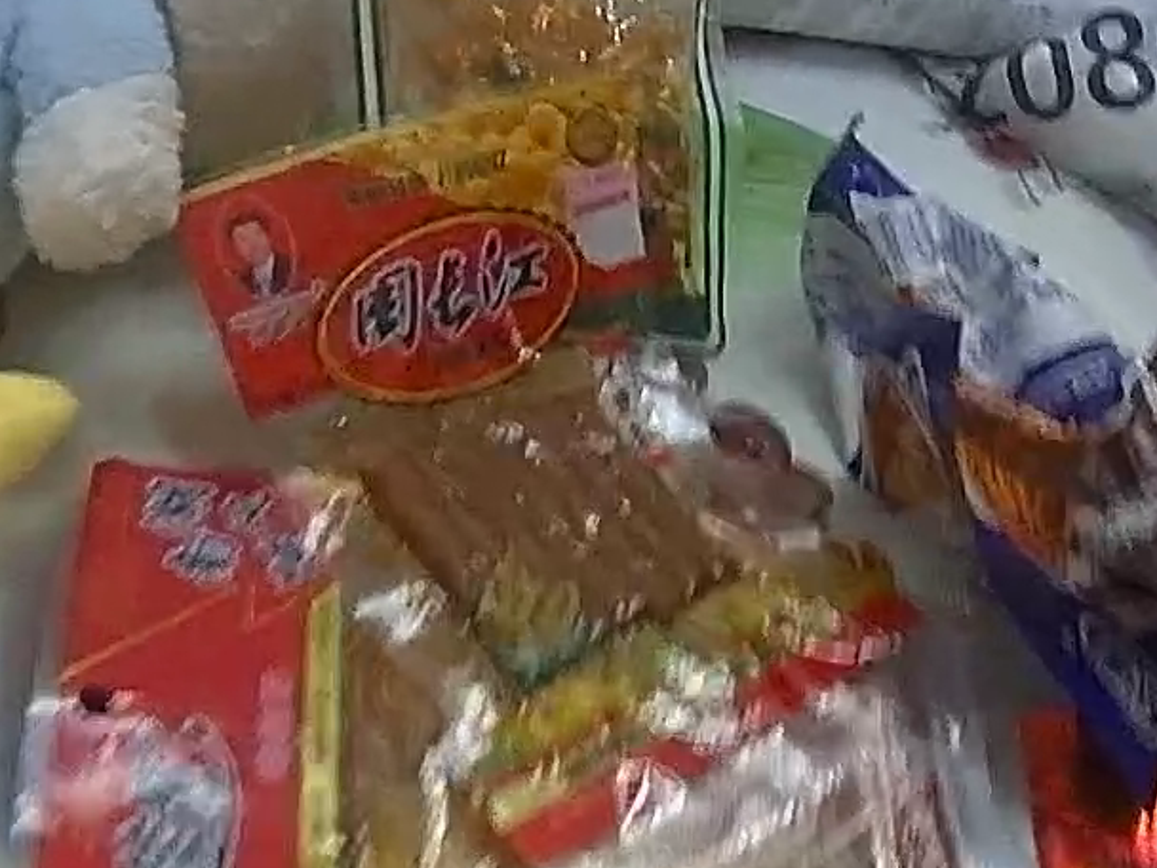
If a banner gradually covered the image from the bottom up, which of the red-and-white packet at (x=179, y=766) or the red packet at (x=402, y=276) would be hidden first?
the red-and-white packet
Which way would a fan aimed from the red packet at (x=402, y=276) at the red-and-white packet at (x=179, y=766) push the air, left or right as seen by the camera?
left
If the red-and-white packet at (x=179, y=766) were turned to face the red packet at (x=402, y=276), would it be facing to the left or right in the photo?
right
